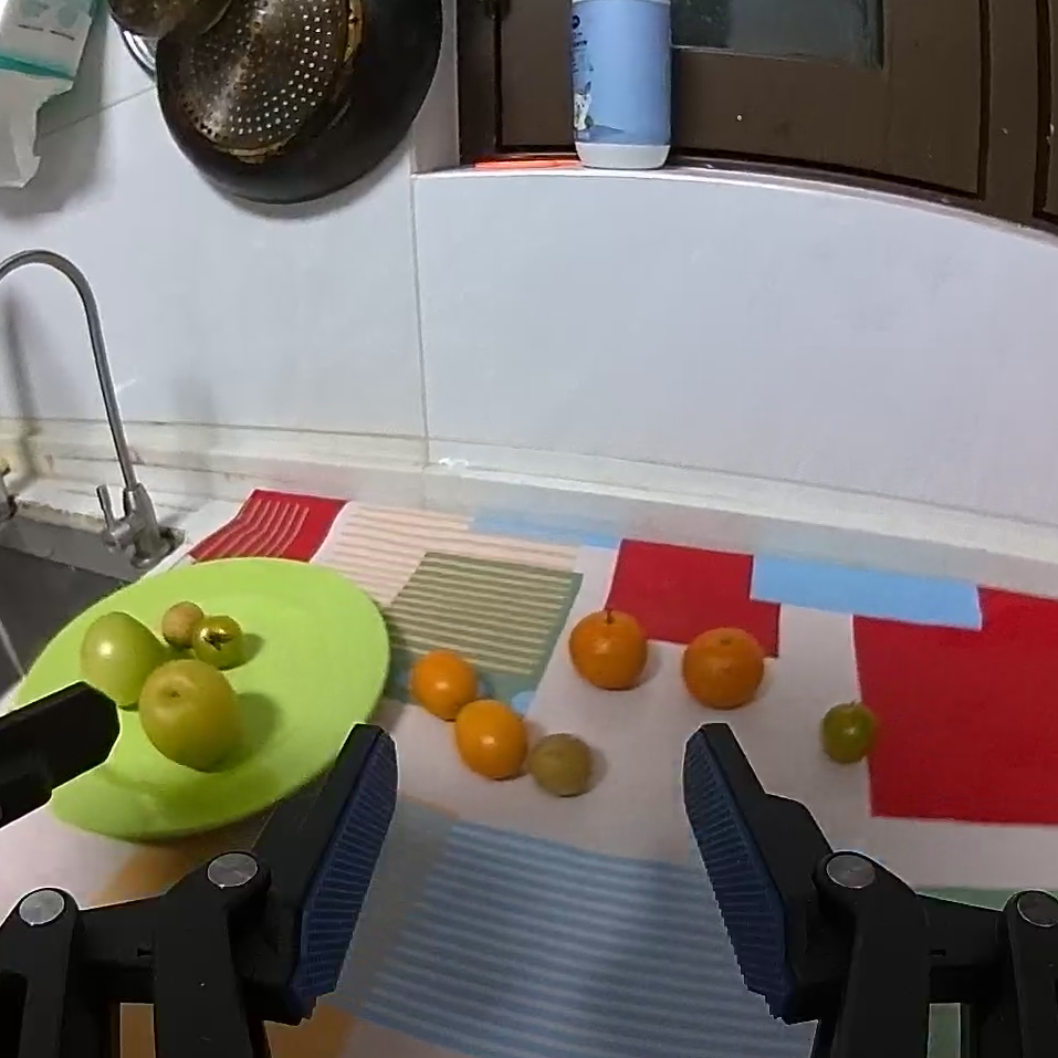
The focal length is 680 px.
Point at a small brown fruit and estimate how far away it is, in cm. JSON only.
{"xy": [182, 620], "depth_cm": 35.2}
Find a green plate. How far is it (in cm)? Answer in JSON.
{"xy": [321, 624], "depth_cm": 37.3}
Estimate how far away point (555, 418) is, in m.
0.45
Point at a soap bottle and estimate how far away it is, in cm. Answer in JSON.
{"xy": [620, 61], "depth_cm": 31.9}
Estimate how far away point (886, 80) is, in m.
0.32
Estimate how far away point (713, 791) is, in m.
0.10
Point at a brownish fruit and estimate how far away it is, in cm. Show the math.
Location: (563, 762)
Edge pixels: (529, 768), (595, 762)
Size in pixels = √((595 - 529)² + (768 - 762)²) = 66 px
Actual size ≈ 2.8 cm
Depth = focal length · actual size / size in pixels = 680 · 2.8 / 66 = 28.8 cm
